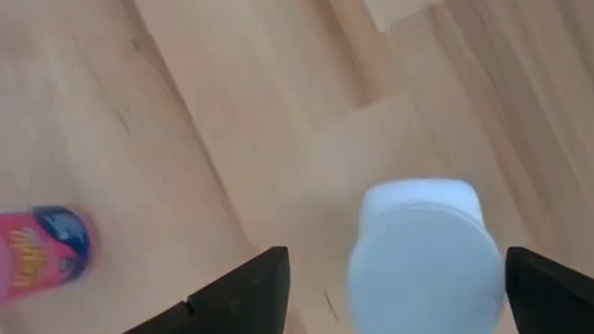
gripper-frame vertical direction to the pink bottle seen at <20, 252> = down
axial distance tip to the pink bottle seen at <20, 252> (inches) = 1.9
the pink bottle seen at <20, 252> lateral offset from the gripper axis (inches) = 5.6 to the left
